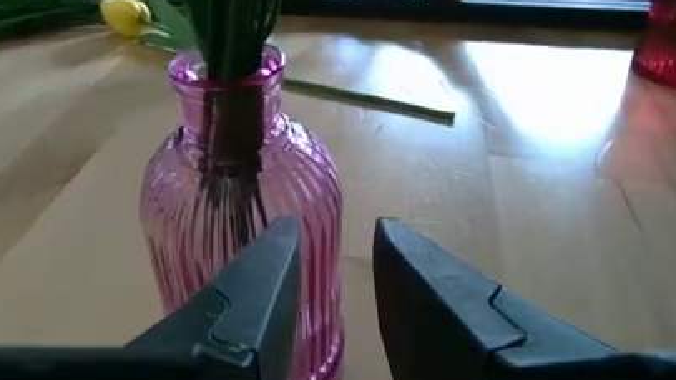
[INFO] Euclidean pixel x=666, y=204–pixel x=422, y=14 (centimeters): 27.2
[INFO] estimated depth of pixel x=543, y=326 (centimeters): 6.9
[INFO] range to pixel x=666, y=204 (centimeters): 29.3
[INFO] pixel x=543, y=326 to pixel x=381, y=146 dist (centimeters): 26.6
